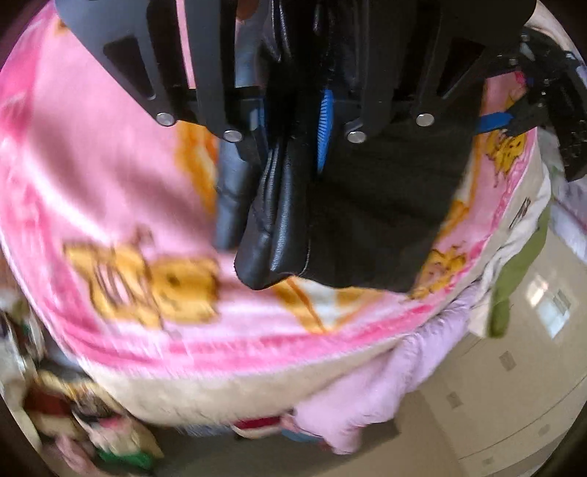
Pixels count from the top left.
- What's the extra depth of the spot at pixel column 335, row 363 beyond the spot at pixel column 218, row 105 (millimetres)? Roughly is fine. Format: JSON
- {"value_mm": 594}
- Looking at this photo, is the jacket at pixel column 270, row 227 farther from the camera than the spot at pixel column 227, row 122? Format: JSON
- {"value": true}
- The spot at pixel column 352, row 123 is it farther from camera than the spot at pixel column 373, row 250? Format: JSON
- {"value": false}
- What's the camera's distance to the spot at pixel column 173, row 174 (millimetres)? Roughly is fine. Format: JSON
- {"value_mm": 165}
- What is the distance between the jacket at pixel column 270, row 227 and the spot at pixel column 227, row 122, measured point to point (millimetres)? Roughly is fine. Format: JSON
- {"value_mm": 53}
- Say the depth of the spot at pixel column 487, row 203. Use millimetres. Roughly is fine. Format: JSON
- {"value_mm": 357}
